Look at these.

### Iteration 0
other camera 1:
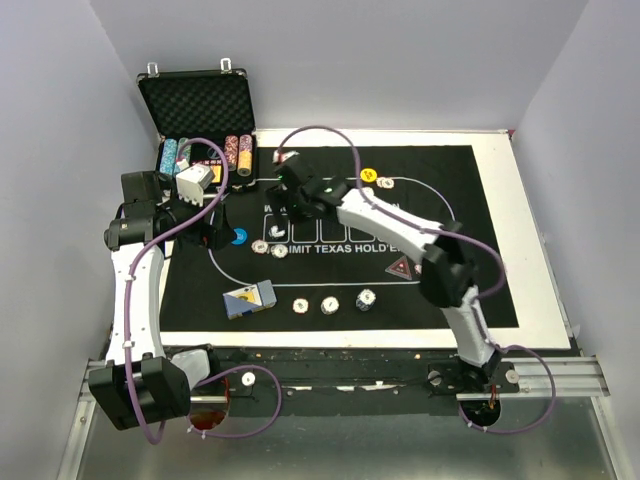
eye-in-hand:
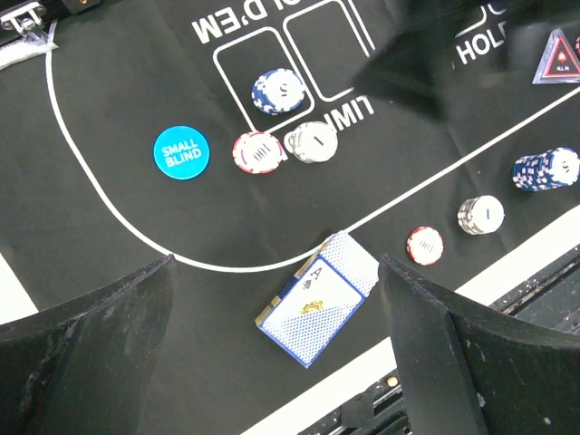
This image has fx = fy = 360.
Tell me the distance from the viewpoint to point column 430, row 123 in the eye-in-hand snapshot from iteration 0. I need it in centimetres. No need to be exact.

39

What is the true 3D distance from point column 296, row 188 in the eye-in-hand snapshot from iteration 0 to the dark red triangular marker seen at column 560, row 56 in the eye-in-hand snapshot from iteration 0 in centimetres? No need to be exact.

36


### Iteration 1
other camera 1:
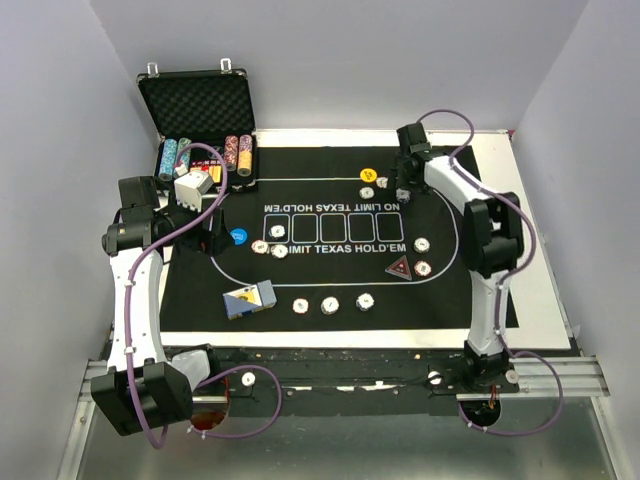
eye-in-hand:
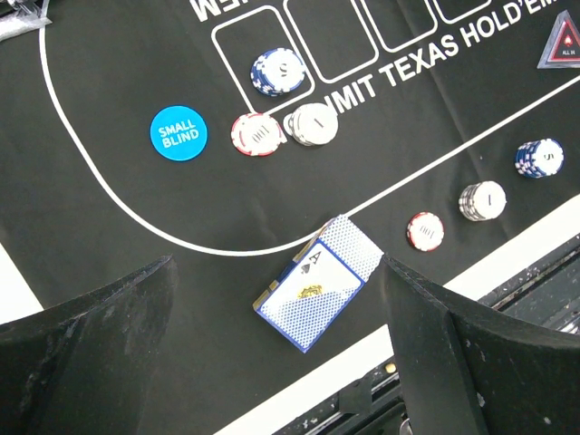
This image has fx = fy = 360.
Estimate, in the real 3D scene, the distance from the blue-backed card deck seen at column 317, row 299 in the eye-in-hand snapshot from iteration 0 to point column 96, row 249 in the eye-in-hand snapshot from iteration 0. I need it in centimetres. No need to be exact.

21

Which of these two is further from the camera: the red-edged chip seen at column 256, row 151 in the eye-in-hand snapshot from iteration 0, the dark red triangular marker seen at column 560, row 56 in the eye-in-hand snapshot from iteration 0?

dark red triangular marker

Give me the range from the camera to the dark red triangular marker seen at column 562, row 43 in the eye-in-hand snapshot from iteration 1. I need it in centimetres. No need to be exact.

41

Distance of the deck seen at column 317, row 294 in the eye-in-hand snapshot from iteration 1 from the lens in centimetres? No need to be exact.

34

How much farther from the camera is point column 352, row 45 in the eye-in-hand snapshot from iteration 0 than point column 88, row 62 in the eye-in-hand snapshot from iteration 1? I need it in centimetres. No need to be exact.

6

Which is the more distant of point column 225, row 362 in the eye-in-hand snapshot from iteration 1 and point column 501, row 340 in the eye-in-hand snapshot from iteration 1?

point column 225, row 362 in the eye-in-hand snapshot from iteration 1

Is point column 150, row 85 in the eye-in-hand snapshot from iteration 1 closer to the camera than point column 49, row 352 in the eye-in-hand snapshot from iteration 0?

no

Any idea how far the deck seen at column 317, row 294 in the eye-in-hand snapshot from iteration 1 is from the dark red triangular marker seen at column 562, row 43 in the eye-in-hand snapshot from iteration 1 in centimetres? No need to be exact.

41

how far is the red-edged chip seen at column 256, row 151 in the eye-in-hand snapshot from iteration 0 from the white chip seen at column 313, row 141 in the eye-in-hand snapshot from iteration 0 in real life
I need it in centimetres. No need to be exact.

6

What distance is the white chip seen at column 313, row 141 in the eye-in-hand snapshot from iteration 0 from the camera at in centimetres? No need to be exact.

35

